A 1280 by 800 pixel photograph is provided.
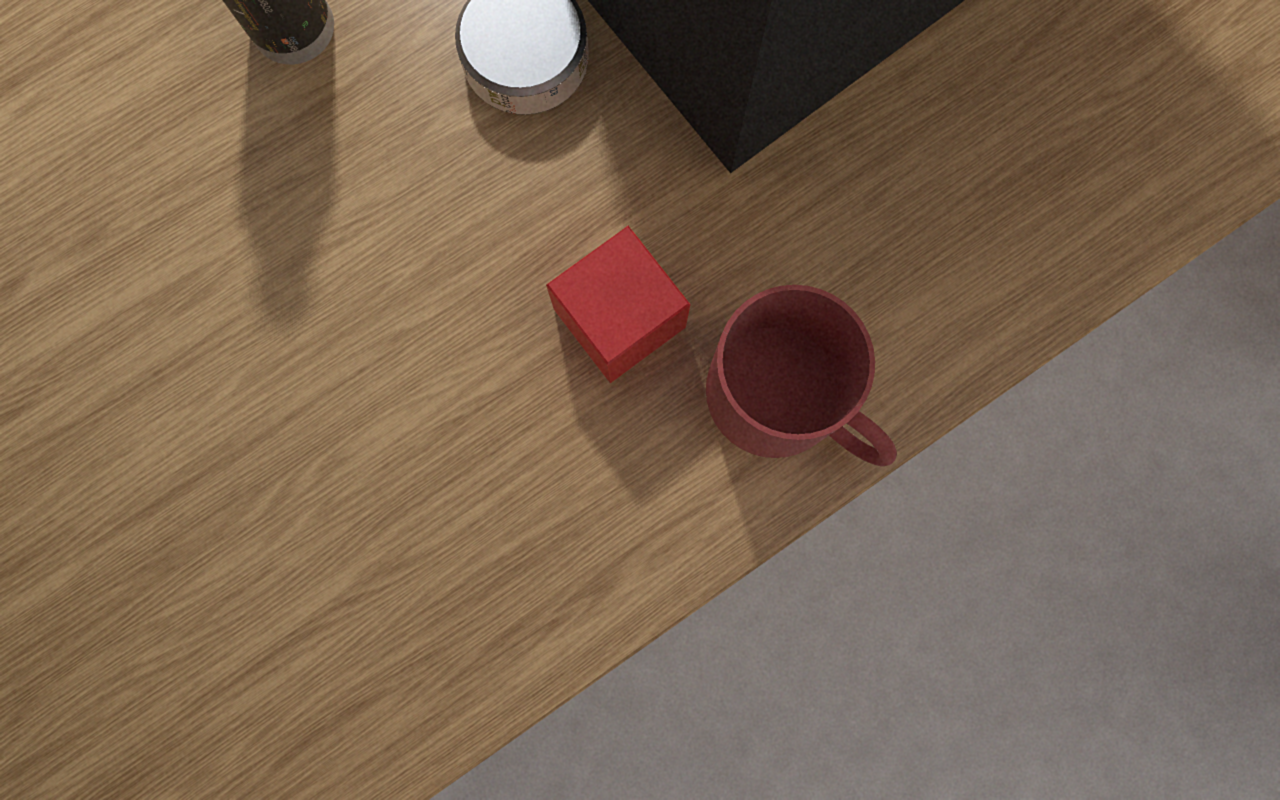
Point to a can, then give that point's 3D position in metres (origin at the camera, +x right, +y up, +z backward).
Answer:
[522,52], at (-0.075, 0.222, -0.648)

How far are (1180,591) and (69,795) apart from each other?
1505mm

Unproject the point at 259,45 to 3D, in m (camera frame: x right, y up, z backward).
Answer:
(-0.250, 0.233, -0.666)

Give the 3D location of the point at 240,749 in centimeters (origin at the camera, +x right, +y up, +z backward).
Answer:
(-24.1, -21.1, -61.1)

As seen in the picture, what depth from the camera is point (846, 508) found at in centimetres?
157.2

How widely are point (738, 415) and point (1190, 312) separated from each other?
4.464 feet

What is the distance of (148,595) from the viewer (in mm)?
626

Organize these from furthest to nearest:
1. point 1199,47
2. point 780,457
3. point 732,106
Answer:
point 1199,47, point 780,457, point 732,106

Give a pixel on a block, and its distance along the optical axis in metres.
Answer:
(619, 303), 0.594 metres

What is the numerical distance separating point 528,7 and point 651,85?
94 millimetres

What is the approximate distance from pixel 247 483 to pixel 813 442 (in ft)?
1.154

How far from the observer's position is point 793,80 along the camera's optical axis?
1.937ft

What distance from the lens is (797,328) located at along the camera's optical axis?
64.2 cm

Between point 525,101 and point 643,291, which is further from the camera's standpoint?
point 525,101

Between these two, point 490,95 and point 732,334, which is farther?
point 490,95

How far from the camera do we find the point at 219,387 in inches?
25.48

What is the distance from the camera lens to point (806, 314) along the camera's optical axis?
1.992 feet

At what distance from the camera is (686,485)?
2.092 ft

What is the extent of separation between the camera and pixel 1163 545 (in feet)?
5.131
